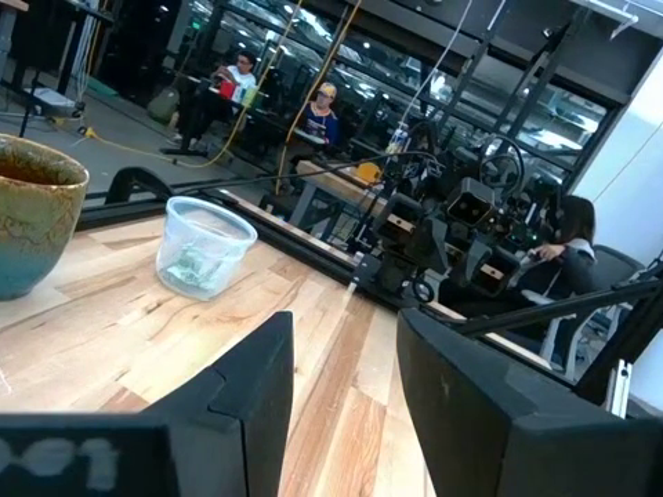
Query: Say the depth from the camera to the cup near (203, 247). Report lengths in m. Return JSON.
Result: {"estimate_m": 0.469}
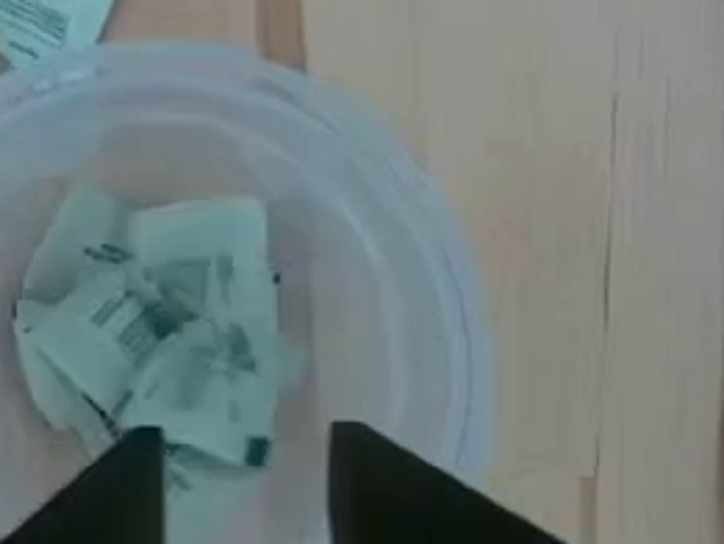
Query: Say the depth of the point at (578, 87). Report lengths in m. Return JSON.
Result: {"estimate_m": 0.255}
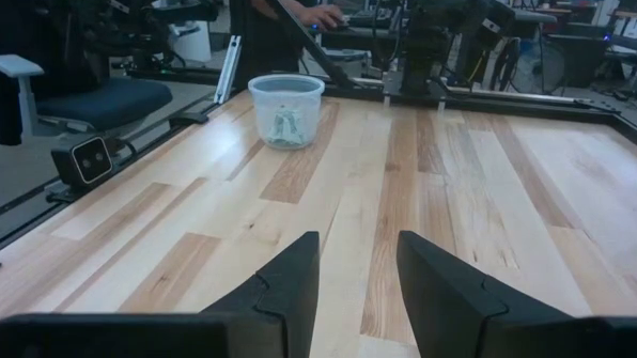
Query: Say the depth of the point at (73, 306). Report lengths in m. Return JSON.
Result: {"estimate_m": 0.251}
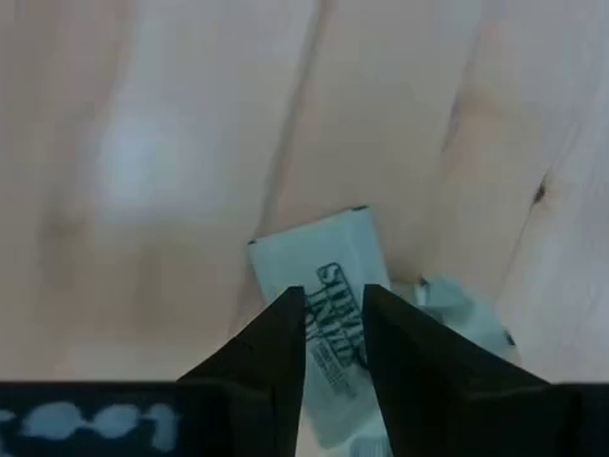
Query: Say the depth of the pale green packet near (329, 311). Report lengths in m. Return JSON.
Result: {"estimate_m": 0.117}
